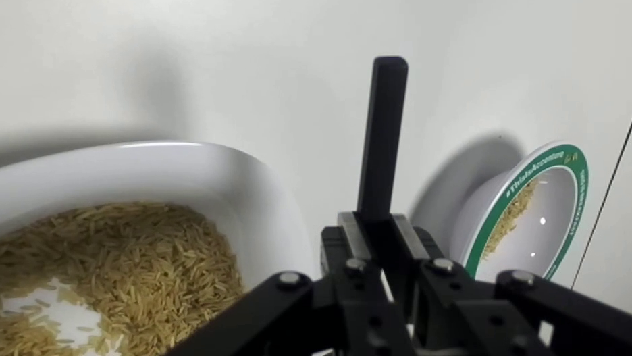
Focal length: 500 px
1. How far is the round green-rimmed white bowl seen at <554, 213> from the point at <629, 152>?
23.4 cm.
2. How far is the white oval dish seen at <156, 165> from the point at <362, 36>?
13.4 cm.
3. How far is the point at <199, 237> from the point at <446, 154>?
20.0 cm.
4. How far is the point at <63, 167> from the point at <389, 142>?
12.0 cm.
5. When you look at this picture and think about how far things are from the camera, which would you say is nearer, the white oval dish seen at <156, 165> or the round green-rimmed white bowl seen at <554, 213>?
The white oval dish.
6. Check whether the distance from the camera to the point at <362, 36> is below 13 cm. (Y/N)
N.
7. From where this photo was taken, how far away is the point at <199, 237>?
23.1 cm.
